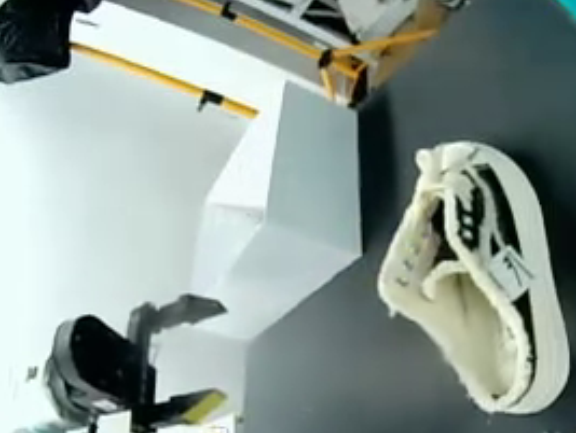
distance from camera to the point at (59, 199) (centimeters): 166
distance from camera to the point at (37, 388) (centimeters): 41
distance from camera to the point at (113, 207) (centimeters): 174
